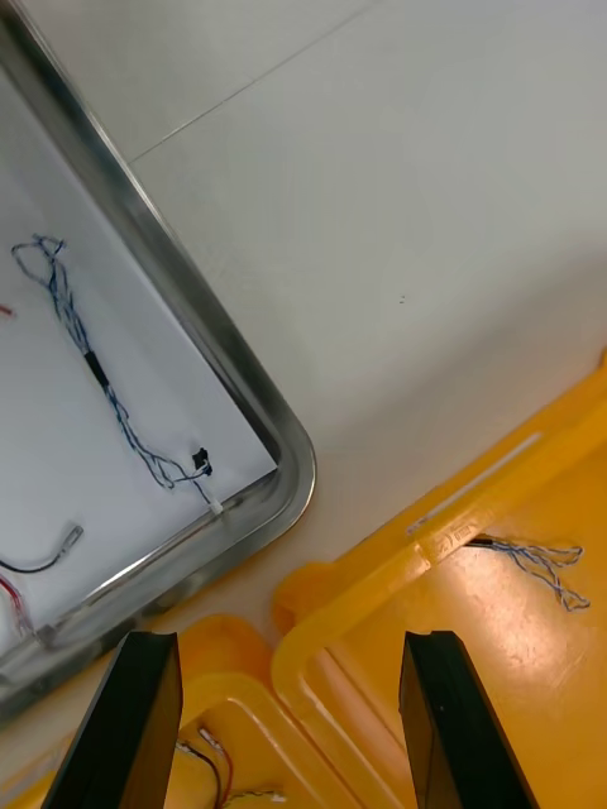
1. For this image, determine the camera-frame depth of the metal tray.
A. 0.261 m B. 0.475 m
A
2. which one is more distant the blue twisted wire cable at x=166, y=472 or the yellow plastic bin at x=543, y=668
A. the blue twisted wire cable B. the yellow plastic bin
B
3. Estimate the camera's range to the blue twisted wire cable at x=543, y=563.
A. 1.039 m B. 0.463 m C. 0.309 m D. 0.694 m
C
